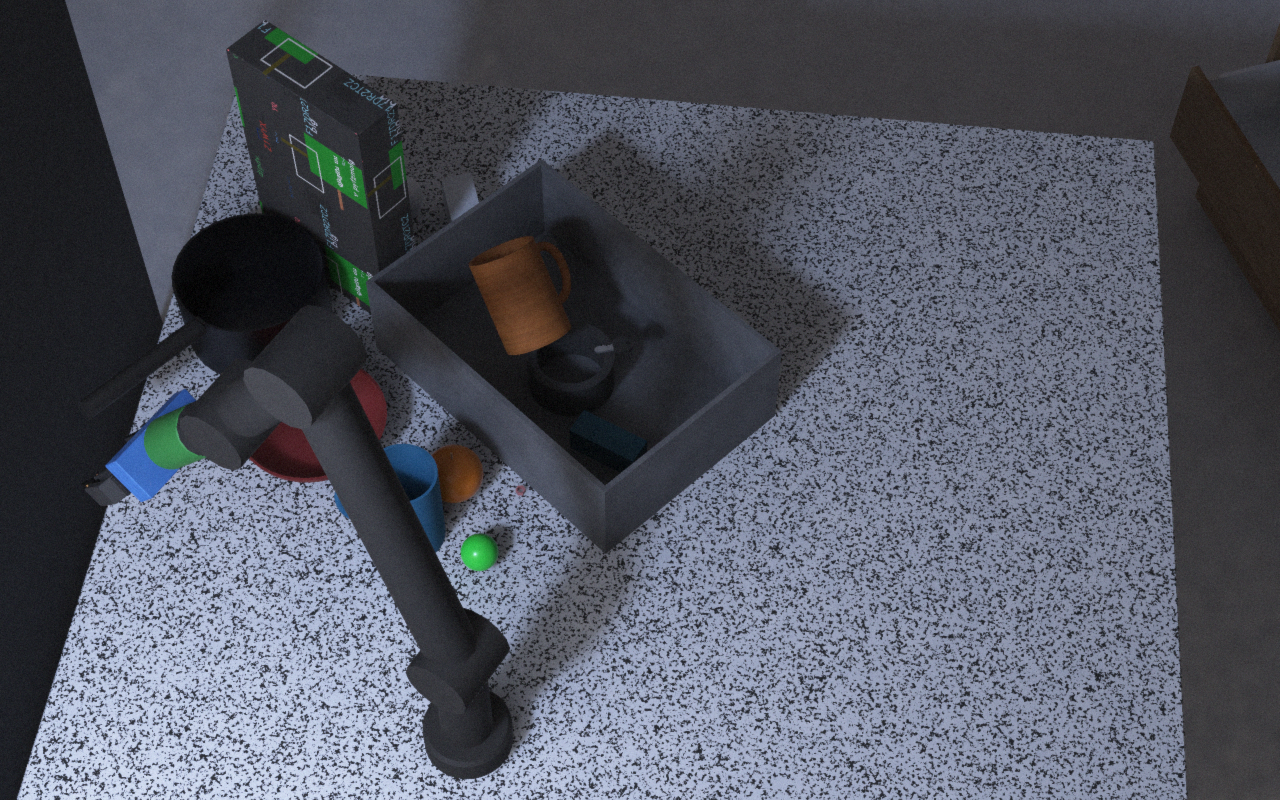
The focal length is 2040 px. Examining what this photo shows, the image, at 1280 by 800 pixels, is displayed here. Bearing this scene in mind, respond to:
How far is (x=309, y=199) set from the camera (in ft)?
7.411

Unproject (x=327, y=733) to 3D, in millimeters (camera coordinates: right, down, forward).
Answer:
(-313, 334, 2044)

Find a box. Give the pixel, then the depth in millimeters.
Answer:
[324,155], 2163 millimeters

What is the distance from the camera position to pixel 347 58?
3448 mm

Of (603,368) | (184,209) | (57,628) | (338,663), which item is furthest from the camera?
(184,209)

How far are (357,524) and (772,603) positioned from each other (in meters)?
0.560

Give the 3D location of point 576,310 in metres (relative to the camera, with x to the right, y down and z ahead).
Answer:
(-0.073, -0.103, 2.354)

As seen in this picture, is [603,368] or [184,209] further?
[184,209]

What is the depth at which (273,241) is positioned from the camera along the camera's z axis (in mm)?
2348

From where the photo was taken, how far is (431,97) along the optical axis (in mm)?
2553

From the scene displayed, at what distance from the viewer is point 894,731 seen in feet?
6.722

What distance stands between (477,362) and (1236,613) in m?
1.190

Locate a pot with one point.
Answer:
[231,294]

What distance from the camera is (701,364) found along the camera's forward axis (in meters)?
2.310

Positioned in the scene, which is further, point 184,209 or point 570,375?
point 184,209

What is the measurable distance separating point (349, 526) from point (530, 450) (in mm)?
214

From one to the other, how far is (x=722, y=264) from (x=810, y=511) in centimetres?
35.4

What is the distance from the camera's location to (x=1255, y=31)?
349.8 centimetres

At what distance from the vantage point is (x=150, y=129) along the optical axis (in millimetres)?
3351
